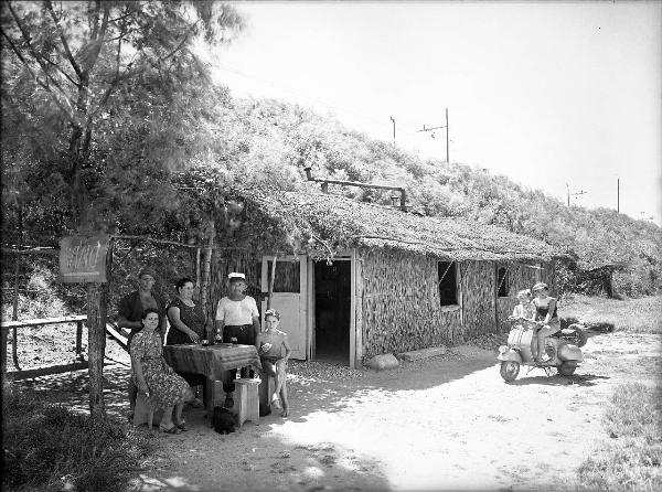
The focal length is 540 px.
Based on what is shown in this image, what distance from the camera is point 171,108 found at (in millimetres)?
5863

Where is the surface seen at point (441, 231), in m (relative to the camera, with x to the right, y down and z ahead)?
(2.82, -0.38, 13.61)

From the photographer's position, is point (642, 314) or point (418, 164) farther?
point (418, 164)

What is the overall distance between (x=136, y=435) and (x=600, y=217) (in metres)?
52.3

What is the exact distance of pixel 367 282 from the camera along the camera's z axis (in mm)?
10008

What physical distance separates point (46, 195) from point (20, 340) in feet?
18.9

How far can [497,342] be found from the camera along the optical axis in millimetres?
13297

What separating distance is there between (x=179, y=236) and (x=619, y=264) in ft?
79.6

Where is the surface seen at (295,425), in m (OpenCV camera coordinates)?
(-0.43, 2.13, 6.35)

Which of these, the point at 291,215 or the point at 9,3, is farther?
the point at 291,215

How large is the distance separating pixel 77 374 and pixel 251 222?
12.5 feet

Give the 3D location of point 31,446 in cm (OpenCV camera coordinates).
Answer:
(-272, 182, 486)

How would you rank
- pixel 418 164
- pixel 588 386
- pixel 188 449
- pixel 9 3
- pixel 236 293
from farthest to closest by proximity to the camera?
pixel 418 164 → pixel 588 386 → pixel 236 293 → pixel 188 449 → pixel 9 3

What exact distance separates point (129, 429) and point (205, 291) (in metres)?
3.35

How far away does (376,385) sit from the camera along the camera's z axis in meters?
8.67

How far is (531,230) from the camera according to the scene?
2592 centimetres

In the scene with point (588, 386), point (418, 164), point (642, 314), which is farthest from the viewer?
point (418, 164)

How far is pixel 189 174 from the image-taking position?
8.18 meters

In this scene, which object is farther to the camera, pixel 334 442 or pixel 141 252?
pixel 141 252

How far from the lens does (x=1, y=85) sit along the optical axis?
495cm

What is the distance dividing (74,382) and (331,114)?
1548 inches

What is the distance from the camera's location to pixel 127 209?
259 inches

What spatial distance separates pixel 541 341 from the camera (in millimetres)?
8773
